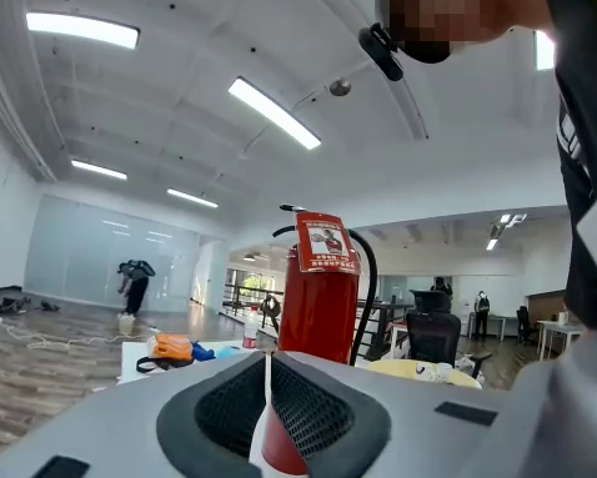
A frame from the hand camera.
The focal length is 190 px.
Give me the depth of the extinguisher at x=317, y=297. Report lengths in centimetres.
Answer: 28.0 cm.
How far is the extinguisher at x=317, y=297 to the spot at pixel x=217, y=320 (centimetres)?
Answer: 496.7 cm.
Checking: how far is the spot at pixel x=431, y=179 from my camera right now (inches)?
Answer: 96.1 in.
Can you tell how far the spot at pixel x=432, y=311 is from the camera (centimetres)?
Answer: 115.9 cm.
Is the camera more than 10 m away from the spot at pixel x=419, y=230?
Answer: Nope.
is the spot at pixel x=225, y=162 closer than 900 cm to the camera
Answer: Yep.
